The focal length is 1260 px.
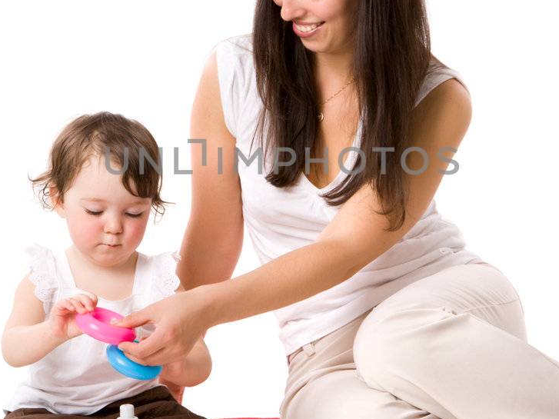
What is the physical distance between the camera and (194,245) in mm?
2787

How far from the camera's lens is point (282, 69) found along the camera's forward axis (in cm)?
267

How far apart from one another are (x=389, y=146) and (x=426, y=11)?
301 millimetres

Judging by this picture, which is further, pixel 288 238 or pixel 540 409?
pixel 288 238

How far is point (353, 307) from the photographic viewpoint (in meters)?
2.64

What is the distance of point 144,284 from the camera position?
266 centimetres

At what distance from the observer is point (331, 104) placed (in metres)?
2.70

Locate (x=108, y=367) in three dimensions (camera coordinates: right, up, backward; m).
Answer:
(-0.35, -0.33, -2.64)

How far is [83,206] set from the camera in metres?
2.57

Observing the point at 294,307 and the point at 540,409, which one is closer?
the point at 540,409

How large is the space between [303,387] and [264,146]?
1.69ft

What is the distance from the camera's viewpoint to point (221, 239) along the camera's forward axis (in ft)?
9.17

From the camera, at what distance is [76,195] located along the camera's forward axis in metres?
2.58

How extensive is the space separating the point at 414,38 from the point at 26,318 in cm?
97

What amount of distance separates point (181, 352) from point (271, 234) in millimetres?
507

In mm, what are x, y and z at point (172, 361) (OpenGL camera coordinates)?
(-204, -290, -2426)

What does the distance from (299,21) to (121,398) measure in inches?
34.2

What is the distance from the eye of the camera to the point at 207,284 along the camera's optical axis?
107 inches

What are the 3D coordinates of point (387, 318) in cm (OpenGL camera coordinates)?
(20, -21, -240)

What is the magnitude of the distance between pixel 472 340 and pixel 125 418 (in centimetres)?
68
